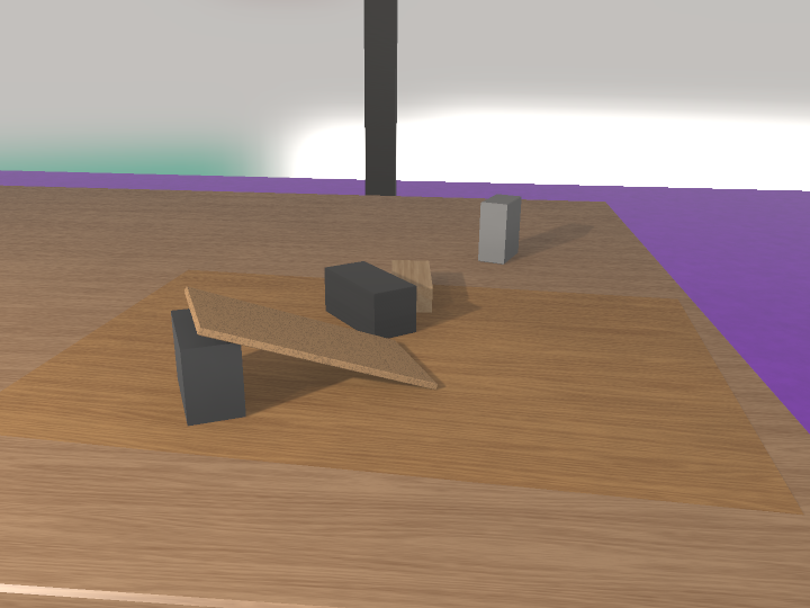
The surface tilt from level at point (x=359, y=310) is 90 deg.
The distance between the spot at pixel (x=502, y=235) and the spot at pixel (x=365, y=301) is 21.7 centimeters.
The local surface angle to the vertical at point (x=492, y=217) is 0 deg.
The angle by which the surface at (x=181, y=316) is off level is 0 deg.
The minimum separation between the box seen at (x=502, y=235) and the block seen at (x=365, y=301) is 15.9 centimeters.
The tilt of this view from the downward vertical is 71 deg.
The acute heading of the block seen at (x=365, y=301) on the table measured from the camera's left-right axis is 57 deg.
